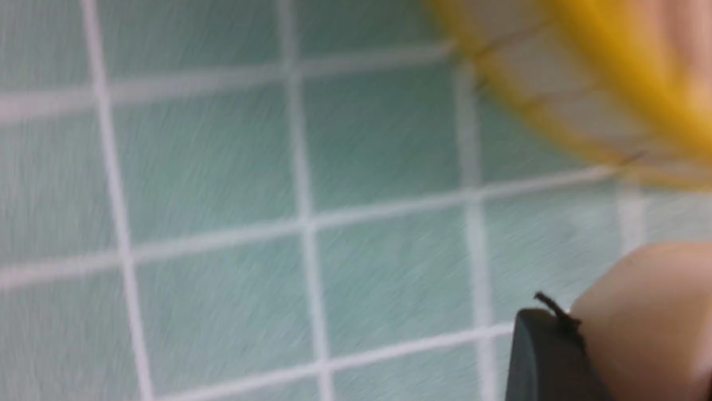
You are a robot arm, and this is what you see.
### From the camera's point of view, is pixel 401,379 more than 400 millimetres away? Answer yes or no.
no

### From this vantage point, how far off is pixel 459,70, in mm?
185 millimetres

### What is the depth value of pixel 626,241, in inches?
8.0 inches

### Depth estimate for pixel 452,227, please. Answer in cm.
19.3 centimetres

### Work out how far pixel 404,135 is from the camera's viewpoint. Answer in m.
0.186 metres

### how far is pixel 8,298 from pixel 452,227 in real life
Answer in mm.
113 millimetres

